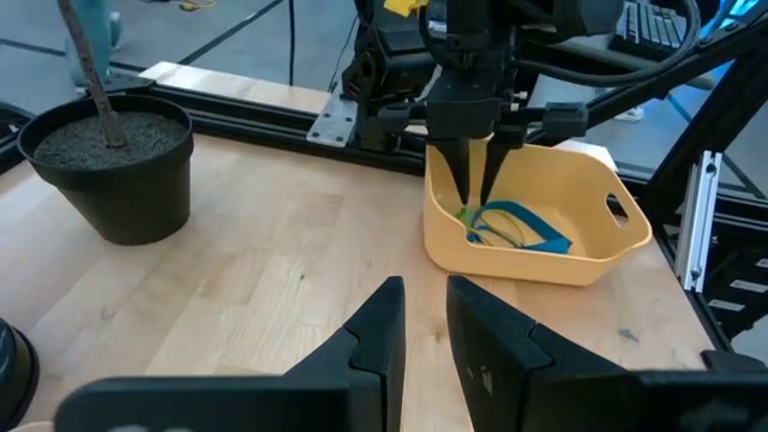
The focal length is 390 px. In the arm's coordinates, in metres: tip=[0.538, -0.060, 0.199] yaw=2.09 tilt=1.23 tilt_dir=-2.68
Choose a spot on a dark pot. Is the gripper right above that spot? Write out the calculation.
Dark pot: pixel (129, 198)
Where the gripper would land: below the picture
Offset right in the picture ≈ -0.199 m
Offset up in the picture ≈ 0.177 m
Picture right, in the arm's axes = (cos(yaw), sin(yaw)) = (cos(2.09), sin(2.09)) = (-0.496, 0.868)
Picture up, in the arm's axes = (-sin(yaw), cos(yaw)) = (-0.868, -0.496)
Move = offset right * picture right + offset up * picture up = -0.199 * (-0.496, 0.868) + 0.177 * (-0.868, -0.496) = (-0.055, -0.261) m
Goal = tip + move = (0.538, -0.060) + (-0.055, -0.261) = (0.483, -0.321) m
Length of the move = sqrt((-0.055)^2 + (-0.261)^2) = 0.267 m
Lined up (within 0.02 m)? 0.267 >= 0.02, so no
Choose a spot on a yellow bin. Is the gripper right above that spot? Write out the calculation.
Yellow bin: pixel (556, 180)
Where the gripper would land: below the picture
Offset right in the picture ≈ 0.206 m
Offset up in the picture ≈ 0.297 m
Picture right, in the arm's axes = (cos(yaw), sin(yaw)) = (cos(2.09), sin(2.09)) = (-0.496, 0.868)
Picture up, in the arm's axes = (-sin(yaw), cos(yaw)) = (-0.868, -0.496)
Move = offset right * picture right + offset up * picture up = 0.206 * (-0.496, 0.868) + 0.297 * (-0.868, -0.496) = (-0.360, 0.031) m
Goal = tip + move = (0.538, -0.060) + (-0.360, 0.031) = (0.178, -0.029) m
Length of the move = sqrt((-0.360)^2 + 0.031^2) = 0.361 m
Lined up (within 0.02 m)? 0.361 >= 0.02, so no
